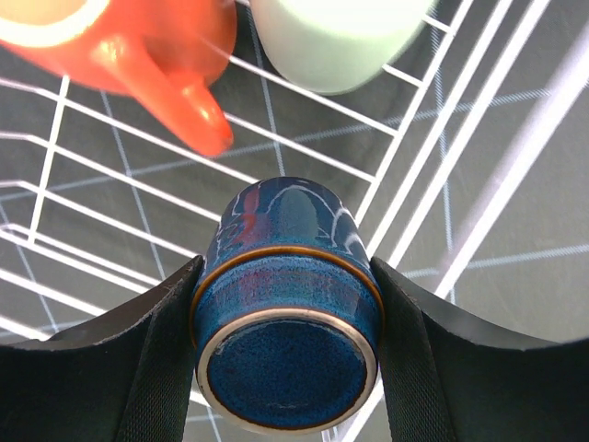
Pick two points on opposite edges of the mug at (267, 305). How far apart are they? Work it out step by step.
Physical span ≈ 5.8 cm
Endpoints: (191, 305), (382, 305)
Span in the image = 382 − 191 = 191 px
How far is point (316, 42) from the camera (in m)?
0.112
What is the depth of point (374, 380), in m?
0.102
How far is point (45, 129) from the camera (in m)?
0.240
